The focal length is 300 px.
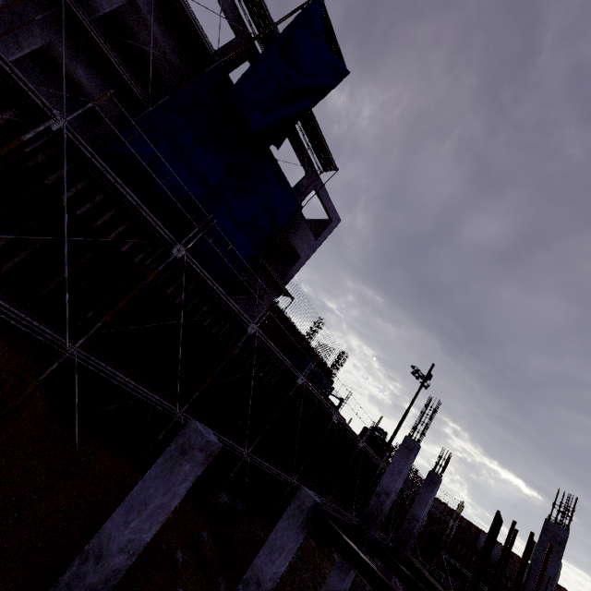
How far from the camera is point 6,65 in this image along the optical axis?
6.39 meters

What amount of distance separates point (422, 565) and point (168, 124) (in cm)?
2708

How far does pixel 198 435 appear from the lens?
5906mm

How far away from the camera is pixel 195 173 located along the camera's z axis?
1355cm

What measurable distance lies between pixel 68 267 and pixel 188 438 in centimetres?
647

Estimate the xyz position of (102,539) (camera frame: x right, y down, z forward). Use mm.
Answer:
(-3504, 4423, 5352)

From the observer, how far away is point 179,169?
42.9ft

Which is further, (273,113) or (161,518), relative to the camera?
(273,113)

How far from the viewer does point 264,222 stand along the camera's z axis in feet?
53.9

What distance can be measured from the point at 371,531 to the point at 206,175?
659 inches

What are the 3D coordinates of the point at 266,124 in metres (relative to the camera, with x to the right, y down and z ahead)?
(-1.46, -8.61, 14.86)

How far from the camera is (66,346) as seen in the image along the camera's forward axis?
7660 millimetres

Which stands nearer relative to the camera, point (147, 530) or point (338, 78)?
point (147, 530)

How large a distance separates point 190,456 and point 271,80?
54.3ft

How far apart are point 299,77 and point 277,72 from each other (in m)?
1.40

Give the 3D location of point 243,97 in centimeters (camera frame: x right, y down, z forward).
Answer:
(-244, -928, 1384)

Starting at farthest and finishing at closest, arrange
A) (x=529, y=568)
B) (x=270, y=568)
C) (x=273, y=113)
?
(x=273, y=113) → (x=270, y=568) → (x=529, y=568)

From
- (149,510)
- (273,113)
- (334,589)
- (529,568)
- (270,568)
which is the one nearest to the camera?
(149,510)

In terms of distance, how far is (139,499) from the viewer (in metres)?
5.55

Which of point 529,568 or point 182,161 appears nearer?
point 529,568

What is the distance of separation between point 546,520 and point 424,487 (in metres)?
7.06

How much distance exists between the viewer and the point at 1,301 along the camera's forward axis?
22.1ft

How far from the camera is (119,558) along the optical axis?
525cm
